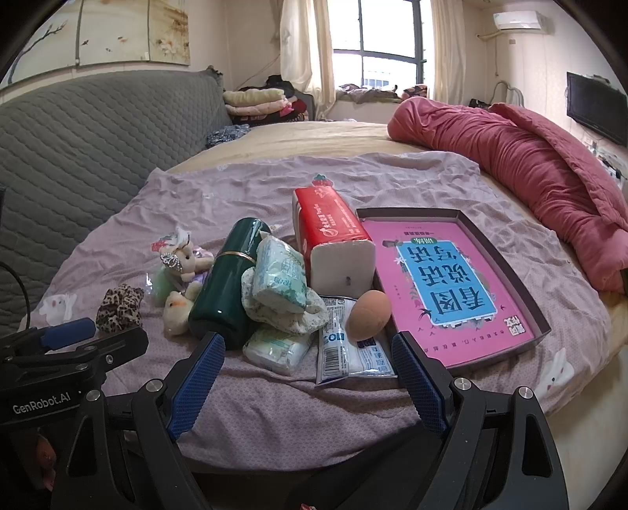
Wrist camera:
Measured from the camera, the surface at (413, 239) is 388 mm away.
As for the pink book @ (451, 282) and the egg @ (369, 314), the farther away is the pink book.
Taking depth into account, the egg @ (369, 314) and the surface at (301, 436) are 139 mm apart.
Looking at the surface at (365, 232) and the surface at (301, 436), the camera sits closer to the surface at (301, 436).
The z-distance from the camera to the wipes packet @ (345, 352) is 221 mm.
Out of the surface at (246, 306) and the surface at (446, 223), the one further from the camera is the surface at (446, 223).
The range from the camera to the surface at (233, 345) is 244 mm.
The estimated depth of the surface at (344, 453) from the camera is 184 mm.
